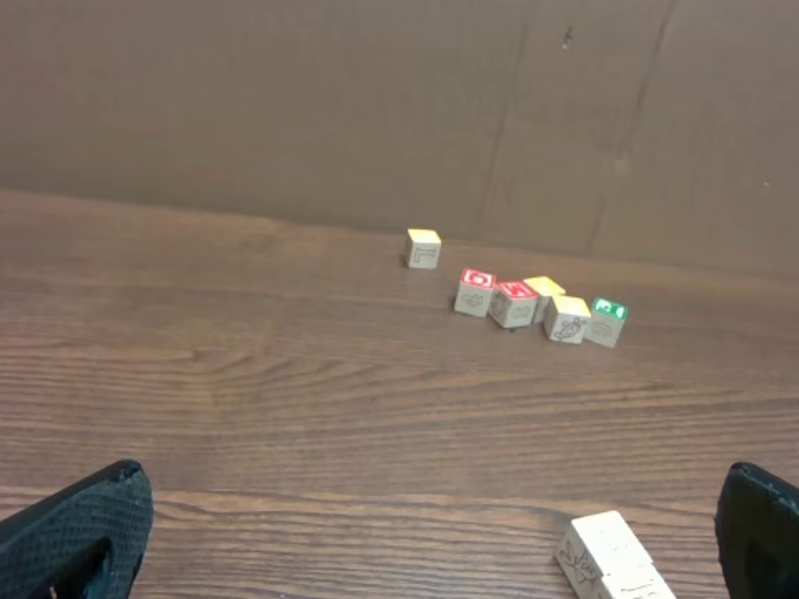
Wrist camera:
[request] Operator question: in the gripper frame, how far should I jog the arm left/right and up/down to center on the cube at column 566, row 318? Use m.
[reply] The in-plane displacement from the gripper axis to the cube at column 566, row 318 amounts to 0.119 m to the right and 0.144 m down.
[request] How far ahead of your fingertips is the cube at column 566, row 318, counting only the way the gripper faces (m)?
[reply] The approach-axis offset between the TCP and the cube at column 566, row 318 is 0.337 m.
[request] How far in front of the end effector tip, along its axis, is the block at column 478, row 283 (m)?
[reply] Projected onto the approach axis, the distance from the fingertips to the block at column 478, row 283 comes to 0.360 m.
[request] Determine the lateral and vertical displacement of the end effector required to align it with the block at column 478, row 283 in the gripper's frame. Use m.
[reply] To center the block at column 478, row 283 on the tool axis, the gripper moves 0.044 m to the right and 0.122 m down.
